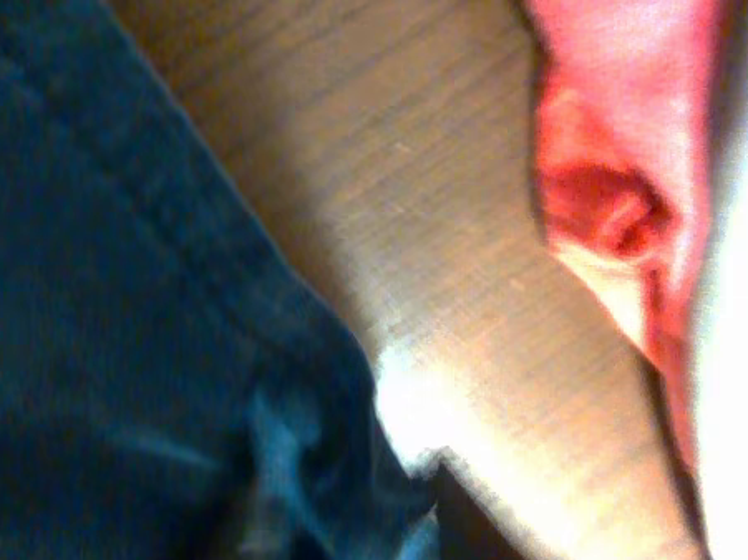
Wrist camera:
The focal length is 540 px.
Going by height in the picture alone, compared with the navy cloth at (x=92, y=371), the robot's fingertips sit lower.
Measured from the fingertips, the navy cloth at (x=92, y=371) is 5 centimetres away.
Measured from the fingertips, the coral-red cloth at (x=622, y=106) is 8 centimetres away.
